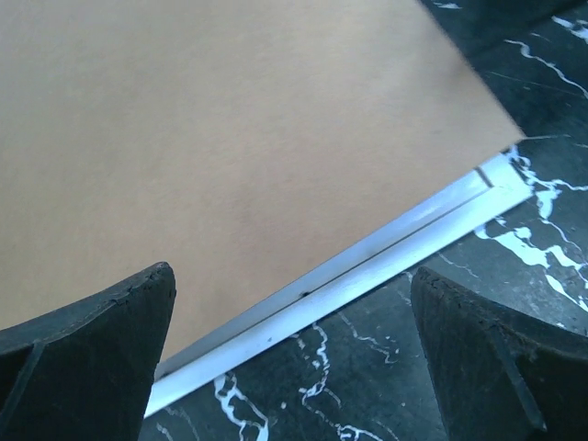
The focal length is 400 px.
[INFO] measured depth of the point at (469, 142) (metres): 0.16
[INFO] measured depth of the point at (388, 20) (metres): 0.17
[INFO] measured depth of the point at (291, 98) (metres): 0.19
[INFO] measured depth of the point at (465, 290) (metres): 0.11
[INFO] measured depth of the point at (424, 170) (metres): 0.16
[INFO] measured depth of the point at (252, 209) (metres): 0.20
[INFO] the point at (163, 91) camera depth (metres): 0.22
